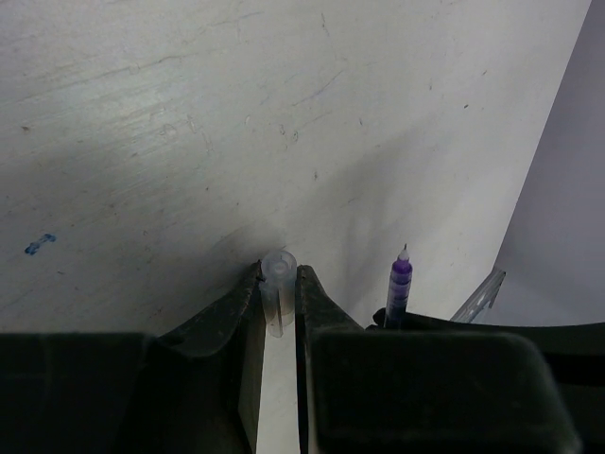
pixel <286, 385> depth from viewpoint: 21.8 cm
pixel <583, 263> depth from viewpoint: 44.9 cm
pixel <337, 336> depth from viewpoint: 3.5 cm
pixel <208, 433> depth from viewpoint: 6.4 cm
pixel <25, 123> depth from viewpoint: 7.6 cm
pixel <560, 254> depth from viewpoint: 46.6 cm
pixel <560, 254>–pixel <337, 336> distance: 54.5 cm
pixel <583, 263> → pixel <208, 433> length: 53.3 cm
